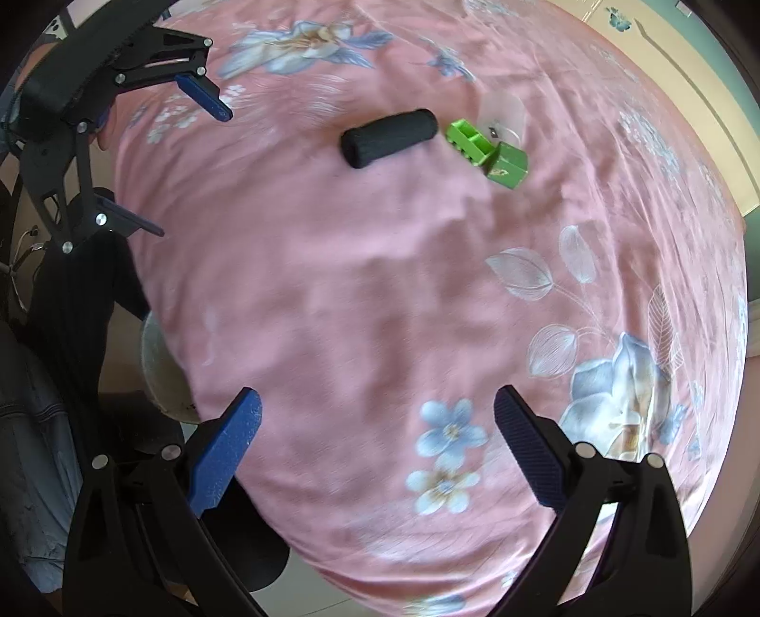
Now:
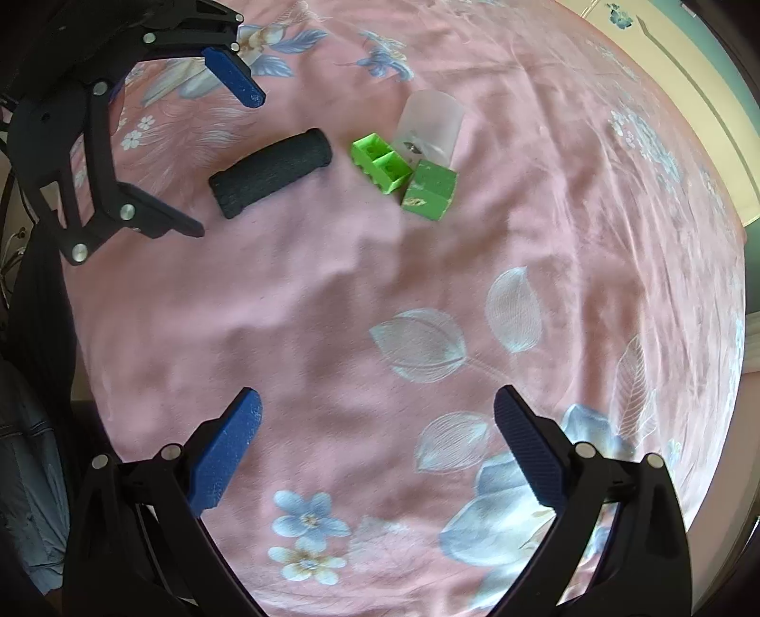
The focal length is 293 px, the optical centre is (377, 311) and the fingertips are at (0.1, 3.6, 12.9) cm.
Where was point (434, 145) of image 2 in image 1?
[512, 130]
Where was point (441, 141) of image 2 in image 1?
[515, 128]
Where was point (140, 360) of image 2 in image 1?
[266, 288]
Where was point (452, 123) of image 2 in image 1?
[520, 117]
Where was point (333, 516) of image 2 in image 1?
[473, 423]
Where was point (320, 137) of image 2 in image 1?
[430, 115]
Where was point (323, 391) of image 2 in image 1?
[456, 308]
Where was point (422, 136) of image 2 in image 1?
[502, 123]
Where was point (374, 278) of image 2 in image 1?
[479, 225]
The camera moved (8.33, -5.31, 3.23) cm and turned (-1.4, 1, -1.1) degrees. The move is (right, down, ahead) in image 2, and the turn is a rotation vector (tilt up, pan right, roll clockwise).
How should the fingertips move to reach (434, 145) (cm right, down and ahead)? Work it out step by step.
In image 1: (512, 130)
Lens distortion: too large to triangulate
Depth ≈ 17.3 cm
Right of the camera ≈ 3.9 cm
Down from the camera ≈ -11.3 cm
From the fingertips = (right, down, depth) - fingertips = (3.9, -11.3, 17.3) - (0.1, 3.6, 12.9) = (3.8, -14.9, 4.4) cm
Between the fingers? no
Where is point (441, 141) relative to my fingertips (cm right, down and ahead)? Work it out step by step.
In image 1: (515, 128)
Lens distortion: too large to triangulate
Depth ≈ 17.5 cm
Right of the camera ≈ 4.5 cm
Down from the camera ≈ -11.8 cm
From the fingertips = (right, down, depth) - fingertips = (4.5, -11.8, 17.5) - (0.1, 3.6, 12.9) = (4.4, -15.4, 4.6) cm
Between the fingers? no
